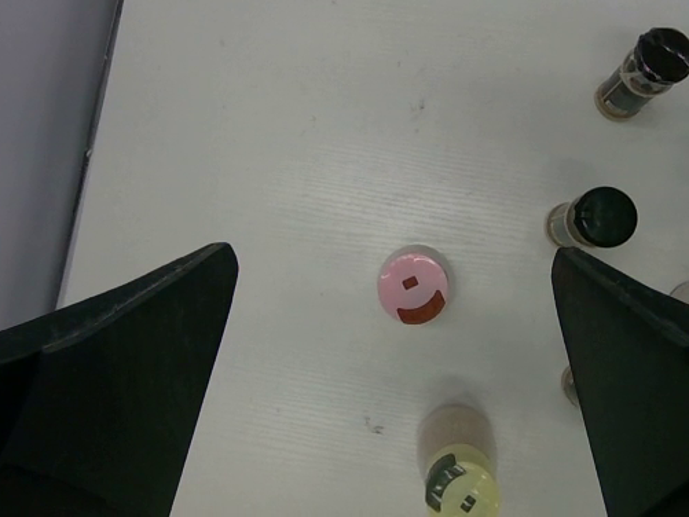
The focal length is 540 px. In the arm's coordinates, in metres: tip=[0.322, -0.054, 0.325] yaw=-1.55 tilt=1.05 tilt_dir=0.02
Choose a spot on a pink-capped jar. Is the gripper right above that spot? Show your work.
Pink-capped jar: at (416, 288)
Going straight down, the gripper lands at: (406, 272)
Error right in the picture ≈ 0.007 m
Error up in the picture ≈ -0.010 m
Picture right, in the arm's axes = (cos(yaw), sin(yaw)) = (cos(-1.55), sin(-1.55)) = (0.021, -1.000)
Picture up, in the arm's axes = (-sin(yaw), cos(yaw)) = (1.000, 0.021)
Move = error right · picture right + error up · picture up = 0.007 · (0.021, -1.000) + (-0.010) · (1.000, 0.021) = (-0.010, -0.007) m
Target = tip + move = (0.322, -0.054) + (-0.010, -0.007) = (0.312, -0.061) m
Distance to move = √((-0.010)² + (-0.007)²) = 0.012 m
Lined up (within 0.02 m)? 0.012 < 0.02, so yes
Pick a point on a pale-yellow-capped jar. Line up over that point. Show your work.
Pale-yellow-capped jar: at (461, 491)
Going straight down, the gripper lands at: (406, 272)
Error right in the picture ≈ 0.035 m
Error up in the picture ≈ -0.136 m
Picture right, in the arm's axes = (cos(yaw), sin(yaw)) = (cos(-1.55), sin(-1.55)) = (0.021, -1.000)
Picture up, in the arm's axes = (-sin(yaw), cos(yaw)) = (1.000, 0.021)
Move = error right · picture right + error up · picture up = 0.035 · (0.021, -1.000) + (-0.136) · (1.000, 0.021) = (-0.135, -0.038) m
Target = tip + move = (0.322, -0.054) + (-0.135, -0.038) = (0.187, -0.092) m
Distance to move = √((-0.135)² + (-0.038)²) = 0.140 m
Already lined up (within 0.02 m)? 0.140 ≥ 0.02, so no
